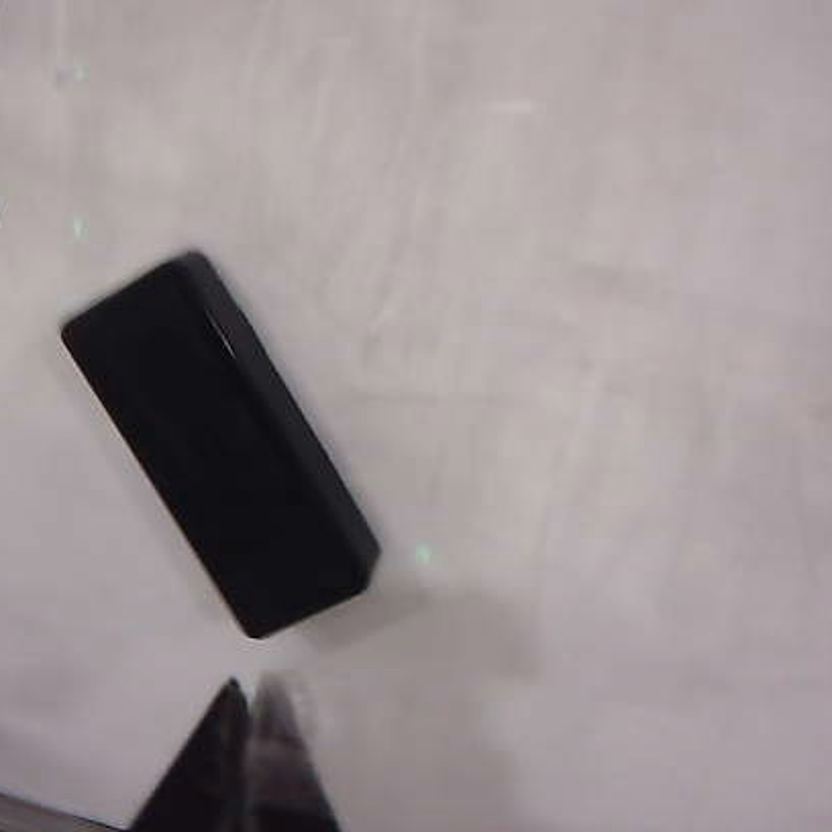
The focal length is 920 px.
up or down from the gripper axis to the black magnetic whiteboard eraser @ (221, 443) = down
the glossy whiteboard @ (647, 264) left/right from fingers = 10.1 cm to the right
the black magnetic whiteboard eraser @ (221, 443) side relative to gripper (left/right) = left
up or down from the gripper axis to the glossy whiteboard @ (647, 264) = down
